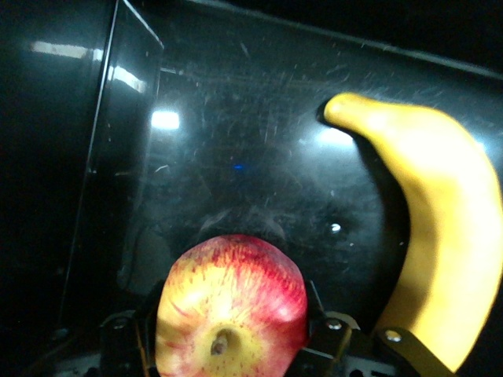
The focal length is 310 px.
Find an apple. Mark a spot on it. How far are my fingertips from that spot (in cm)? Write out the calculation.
Where the fingertips would meet: pixel (234, 306), depth: about 16.4 cm
Apple: pixel (233, 310), depth: about 11.0 cm
Forward = object depth - fingertip depth = 11.0 - 16.4 = -5.4 cm
Right of the fingertips: about 0.3 cm
Down from the fingertips: about -1.9 cm
Distance = sqrt(forward^2 + right^2 + down^2) = sqrt((-5.4)^2 + 0.3^2 + (-1.9)^2) = 5.7 cm
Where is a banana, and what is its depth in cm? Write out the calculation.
Location: (444, 294)
Edges: (401, 104), (463, 361)
Size in pixels = sqrt((463 - 401)^2 + (361 - 104)^2) = 264 px
Physical size: about 12.9 cm
Distance from the camera = focal length * physical size / size in pixels = 310 * 12.9 / 264 = 15.1 cm
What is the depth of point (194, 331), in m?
0.110
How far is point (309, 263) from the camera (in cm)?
18.3
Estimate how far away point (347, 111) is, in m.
0.158
